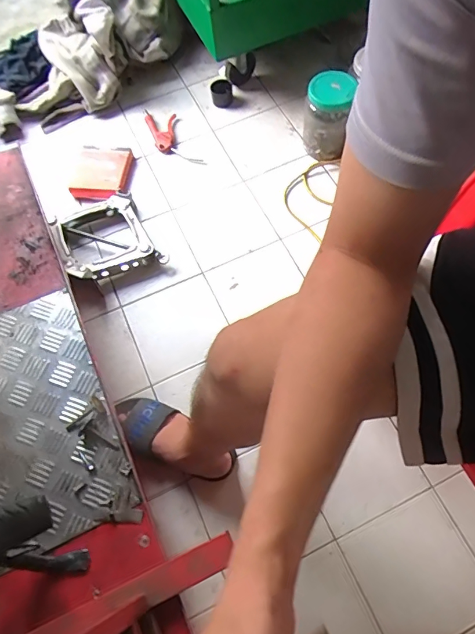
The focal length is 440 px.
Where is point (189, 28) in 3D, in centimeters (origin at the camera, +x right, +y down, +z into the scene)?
(-12.4, -74.5, 112.0)

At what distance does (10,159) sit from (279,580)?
911mm

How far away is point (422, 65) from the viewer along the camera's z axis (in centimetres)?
21.3

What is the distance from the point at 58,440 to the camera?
2.235 feet

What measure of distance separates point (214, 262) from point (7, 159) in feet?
1.51

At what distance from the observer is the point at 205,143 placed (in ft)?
3.76

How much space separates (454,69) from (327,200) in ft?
2.77

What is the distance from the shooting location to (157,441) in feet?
2.53

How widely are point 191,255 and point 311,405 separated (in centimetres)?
74.9

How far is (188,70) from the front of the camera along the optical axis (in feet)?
3.85

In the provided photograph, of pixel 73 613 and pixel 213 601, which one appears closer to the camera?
pixel 73 613

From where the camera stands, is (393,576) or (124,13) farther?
(124,13)

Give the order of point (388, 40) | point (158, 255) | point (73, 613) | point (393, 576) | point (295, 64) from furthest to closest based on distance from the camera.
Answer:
point (295, 64) → point (158, 255) → point (393, 576) → point (73, 613) → point (388, 40)

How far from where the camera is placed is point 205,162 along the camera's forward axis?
1101 millimetres

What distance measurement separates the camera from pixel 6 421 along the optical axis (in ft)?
2.28

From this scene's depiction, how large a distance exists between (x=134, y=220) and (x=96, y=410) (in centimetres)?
48.8

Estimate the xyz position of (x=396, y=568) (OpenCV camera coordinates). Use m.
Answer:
(0.271, 0.426, 0.750)

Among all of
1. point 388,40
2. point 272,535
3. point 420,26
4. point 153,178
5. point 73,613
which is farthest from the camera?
point 153,178

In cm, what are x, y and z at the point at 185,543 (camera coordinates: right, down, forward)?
(-9.1, 39.9, 78.8)

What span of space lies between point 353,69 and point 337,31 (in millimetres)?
300

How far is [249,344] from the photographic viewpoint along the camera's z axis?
0.39 meters

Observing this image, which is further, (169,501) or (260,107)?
(260,107)

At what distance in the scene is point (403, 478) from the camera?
0.79 m
